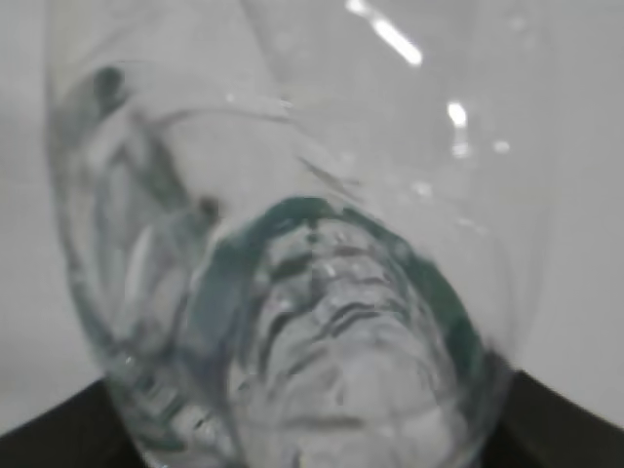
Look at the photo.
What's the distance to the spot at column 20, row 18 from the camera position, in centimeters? It's about 31.5 centimeters away.
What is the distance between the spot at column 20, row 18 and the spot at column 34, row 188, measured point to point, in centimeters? They're about 13.5 centimeters apart.
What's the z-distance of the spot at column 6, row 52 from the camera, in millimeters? The camera is 291 millimeters from the spot at column 6, row 52.
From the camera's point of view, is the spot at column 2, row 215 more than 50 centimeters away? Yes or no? no
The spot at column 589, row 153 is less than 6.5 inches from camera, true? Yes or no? no
